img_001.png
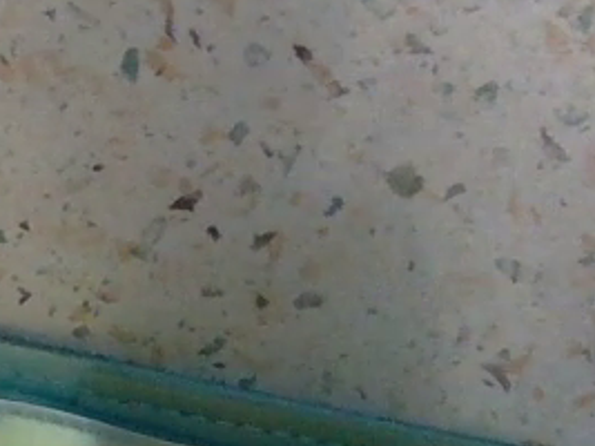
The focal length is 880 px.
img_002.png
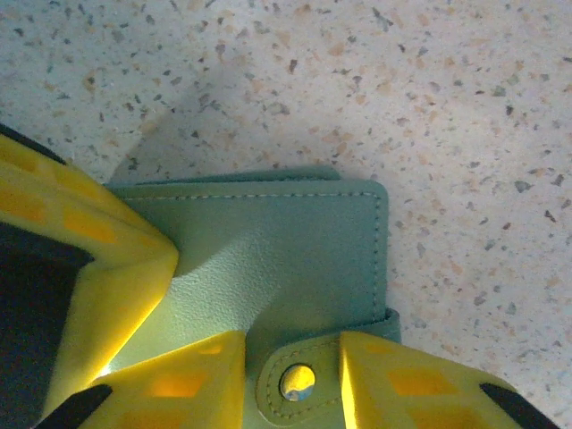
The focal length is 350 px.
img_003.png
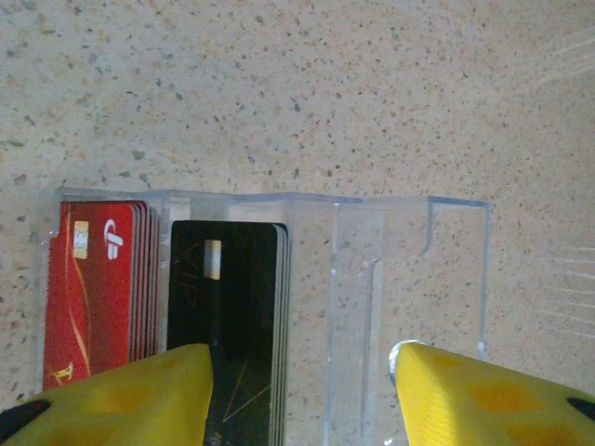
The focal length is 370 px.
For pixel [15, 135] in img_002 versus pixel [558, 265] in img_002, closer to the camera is pixel [15, 135] in img_002.
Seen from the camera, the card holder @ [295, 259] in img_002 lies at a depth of 9.2 centimeters.
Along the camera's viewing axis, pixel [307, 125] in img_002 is 9.7 centimeters out.
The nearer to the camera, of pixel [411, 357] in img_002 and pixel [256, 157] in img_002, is pixel [411, 357] in img_002.
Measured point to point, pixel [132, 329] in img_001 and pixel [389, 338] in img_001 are 2.8 centimeters apart.
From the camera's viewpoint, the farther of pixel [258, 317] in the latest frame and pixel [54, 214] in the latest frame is pixel [54, 214] in the latest frame.
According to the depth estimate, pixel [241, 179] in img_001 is 9.1 centimeters from the camera.
